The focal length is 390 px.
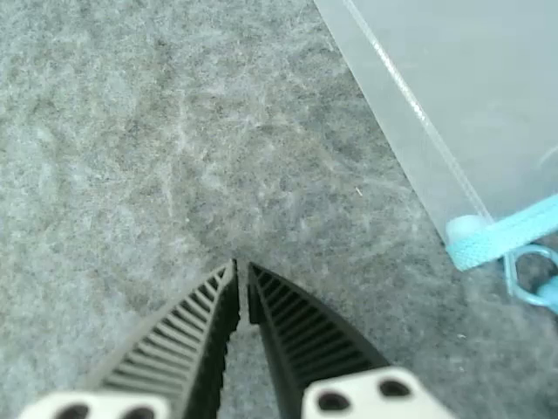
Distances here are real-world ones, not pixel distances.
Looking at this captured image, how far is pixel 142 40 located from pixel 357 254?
143 mm

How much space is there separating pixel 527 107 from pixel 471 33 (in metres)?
0.041

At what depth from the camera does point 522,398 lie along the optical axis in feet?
0.443

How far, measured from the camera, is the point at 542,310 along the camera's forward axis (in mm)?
142

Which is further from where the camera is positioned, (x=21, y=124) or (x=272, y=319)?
(x=21, y=124)

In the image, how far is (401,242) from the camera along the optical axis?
0.501 feet

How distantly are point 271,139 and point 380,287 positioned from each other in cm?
7.6

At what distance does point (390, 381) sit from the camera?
0.250 feet

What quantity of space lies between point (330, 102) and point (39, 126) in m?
0.133

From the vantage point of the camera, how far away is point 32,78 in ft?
0.621

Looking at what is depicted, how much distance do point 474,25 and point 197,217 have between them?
0.148m

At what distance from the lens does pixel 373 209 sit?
0.157m

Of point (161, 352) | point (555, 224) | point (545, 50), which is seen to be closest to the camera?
point (161, 352)

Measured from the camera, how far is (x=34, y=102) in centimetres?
18.5

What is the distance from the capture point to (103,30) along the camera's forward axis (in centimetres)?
19.4

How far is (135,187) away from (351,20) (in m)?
0.123

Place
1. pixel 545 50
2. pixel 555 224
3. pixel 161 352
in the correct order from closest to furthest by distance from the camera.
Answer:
1. pixel 161 352
2. pixel 555 224
3. pixel 545 50

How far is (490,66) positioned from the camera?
0.169 meters

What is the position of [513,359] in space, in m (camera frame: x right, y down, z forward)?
(0.083, 0.052, 0.139)

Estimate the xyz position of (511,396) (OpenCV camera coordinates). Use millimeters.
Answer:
(80, 64, 136)

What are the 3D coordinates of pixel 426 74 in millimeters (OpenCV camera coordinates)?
(64, -59, 171)

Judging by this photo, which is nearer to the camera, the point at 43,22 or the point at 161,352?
the point at 161,352

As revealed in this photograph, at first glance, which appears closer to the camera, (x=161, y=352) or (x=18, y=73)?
(x=161, y=352)
